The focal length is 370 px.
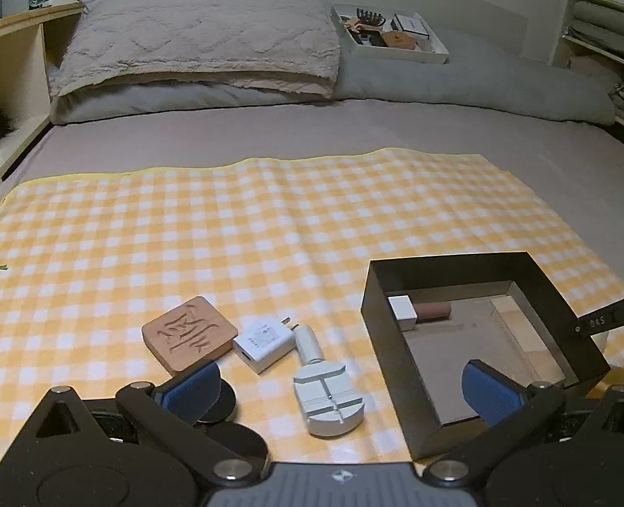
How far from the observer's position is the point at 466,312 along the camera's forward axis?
379mm

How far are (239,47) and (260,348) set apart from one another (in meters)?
0.714

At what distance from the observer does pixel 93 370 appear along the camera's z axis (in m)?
0.281

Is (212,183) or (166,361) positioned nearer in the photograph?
(166,361)

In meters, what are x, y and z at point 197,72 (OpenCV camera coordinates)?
(-0.272, -0.420, 0.753)

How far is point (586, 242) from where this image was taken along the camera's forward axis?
51.6 cm

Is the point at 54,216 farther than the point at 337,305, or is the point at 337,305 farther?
the point at 54,216

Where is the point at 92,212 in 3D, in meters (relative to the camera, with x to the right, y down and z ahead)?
(-0.320, -0.063, 0.464)

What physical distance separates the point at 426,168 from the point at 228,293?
424 millimetres

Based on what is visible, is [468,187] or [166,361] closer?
[166,361]

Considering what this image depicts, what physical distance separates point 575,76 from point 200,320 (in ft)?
5.255

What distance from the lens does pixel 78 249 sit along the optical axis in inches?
15.86

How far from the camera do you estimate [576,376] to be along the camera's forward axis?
10.88 inches

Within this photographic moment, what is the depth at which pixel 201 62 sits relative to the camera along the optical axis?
733 mm

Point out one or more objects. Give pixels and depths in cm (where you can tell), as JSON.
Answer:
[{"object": "black open box", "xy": [390, 363], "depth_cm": 29.6}, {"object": "yellow checked cloth", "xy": [243, 222], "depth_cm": 48.5}, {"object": "brown cylinder", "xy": [432, 312], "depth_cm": 36.3}, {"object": "pale wooden block", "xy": [513, 312], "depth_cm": 36.0}, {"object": "white block", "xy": [402, 312]}, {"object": "white charger", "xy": [263, 343], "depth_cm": 31.5}]

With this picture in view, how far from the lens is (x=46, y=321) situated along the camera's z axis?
1.015 feet

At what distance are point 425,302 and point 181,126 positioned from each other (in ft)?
2.068

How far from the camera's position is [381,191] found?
0.563 metres
